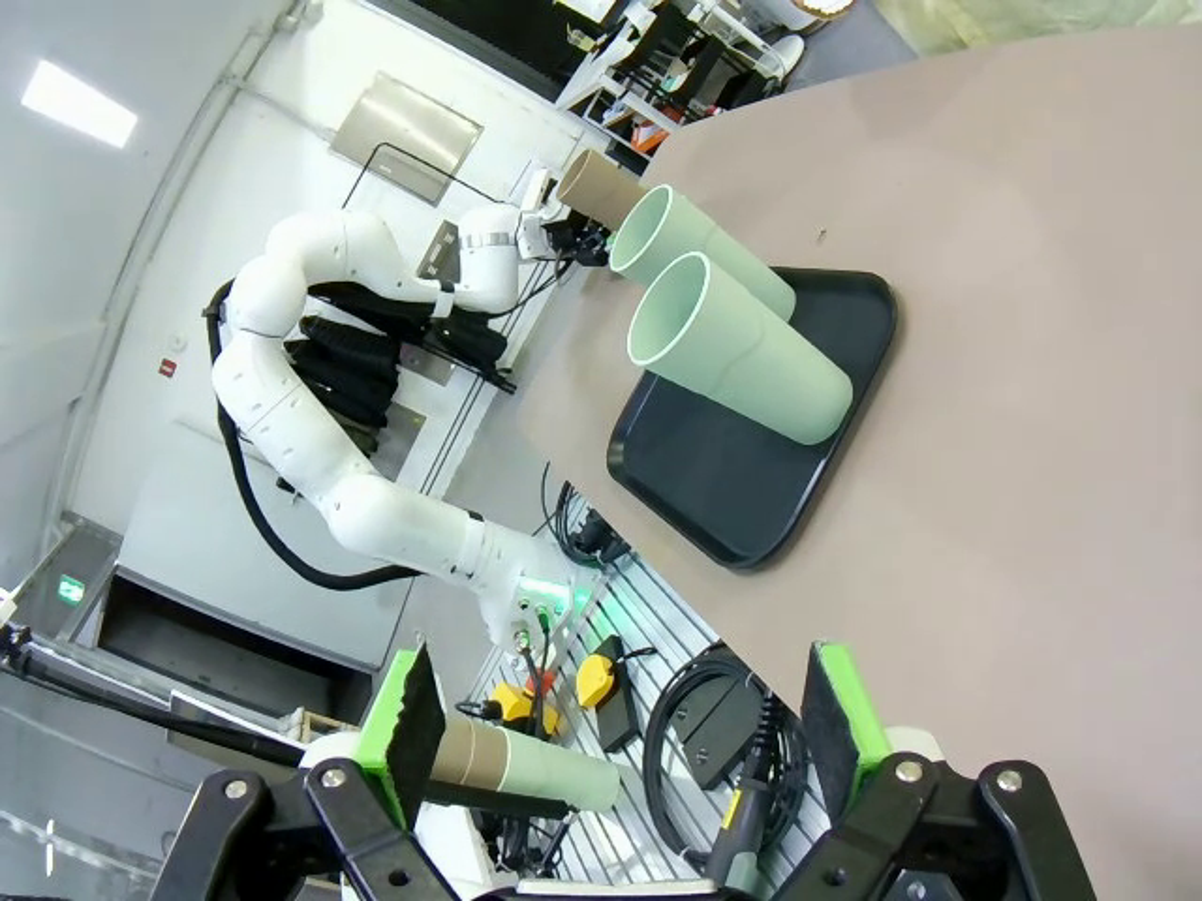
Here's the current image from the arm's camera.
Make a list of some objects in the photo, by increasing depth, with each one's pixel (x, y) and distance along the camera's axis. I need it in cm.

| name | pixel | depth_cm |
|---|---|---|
| light green cup | [695, 327] | 41.4 |
| light green cup | [663, 226] | 52.0 |
| black tray | [731, 485] | 58.1 |
| green exit sign | [70, 590] | 326.2 |
| metal wall panel | [391, 111] | 370.3 |

